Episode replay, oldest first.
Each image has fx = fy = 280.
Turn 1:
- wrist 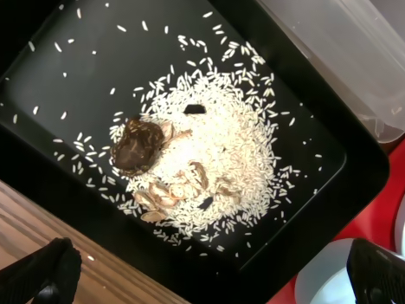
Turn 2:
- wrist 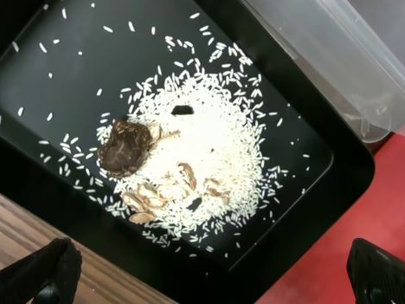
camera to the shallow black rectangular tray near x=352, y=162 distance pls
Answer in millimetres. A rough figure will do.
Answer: Estimated at 227 mm.
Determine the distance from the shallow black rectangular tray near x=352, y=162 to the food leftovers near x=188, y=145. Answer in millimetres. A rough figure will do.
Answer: It's about 137 mm.
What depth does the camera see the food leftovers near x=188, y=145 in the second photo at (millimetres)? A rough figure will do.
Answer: 219 mm from the camera.
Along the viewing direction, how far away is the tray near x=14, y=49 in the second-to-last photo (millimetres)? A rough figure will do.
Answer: Somewhere near 190 mm.
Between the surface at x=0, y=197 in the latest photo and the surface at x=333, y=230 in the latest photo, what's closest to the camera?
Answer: The nearer one is the surface at x=0, y=197 in the latest photo.
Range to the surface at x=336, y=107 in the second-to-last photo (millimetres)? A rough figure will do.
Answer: Roughly 197 mm from the viewpoint.
